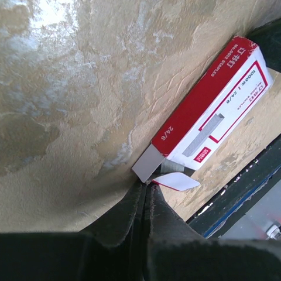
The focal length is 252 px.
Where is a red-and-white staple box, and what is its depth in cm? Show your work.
Position in the image: (214, 105)
Opposite edges: (170, 161), (261, 51)
Size in pixels = sqrt((261 - 170)**2 + (161 - 51)**2) = 143 px
True size ~ 6.9 cm
Distance = focal length * true size / size in pixels = 252 * 6.9 / 143 = 12.2 cm
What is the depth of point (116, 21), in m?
0.083
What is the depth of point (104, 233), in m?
0.073
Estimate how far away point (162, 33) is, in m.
0.097
